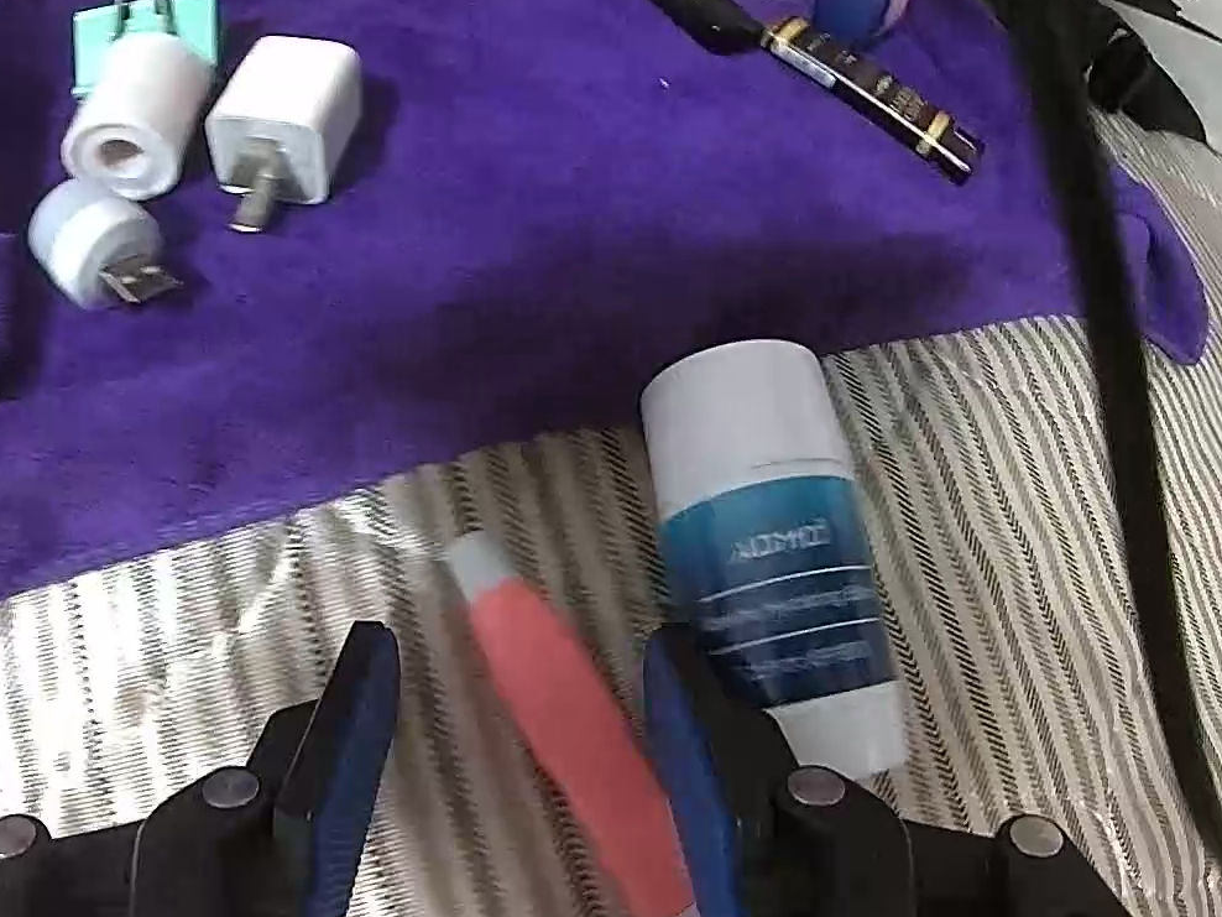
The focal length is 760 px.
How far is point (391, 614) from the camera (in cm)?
13.4
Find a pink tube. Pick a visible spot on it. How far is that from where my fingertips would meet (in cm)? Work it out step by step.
Where the fingertips would meet: pixel (518, 646), depth: about 13.1 cm
Pink tube: pixel (576, 741), depth: about 11.7 cm
Forward = object depth - fingertip depth = 11.7 - 13.1 = -1.4 cm
Right of the fingertips: about 1.0 cm
Down from the fingertips: about 1.3 cm
Distance = sqrt(forward^2 + right^2 + down^2) = sqrt((-1.4)^2 + 1.0^2 + 1.3^2) = 2.2 cm
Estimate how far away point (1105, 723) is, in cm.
13.9
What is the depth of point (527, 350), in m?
0.122
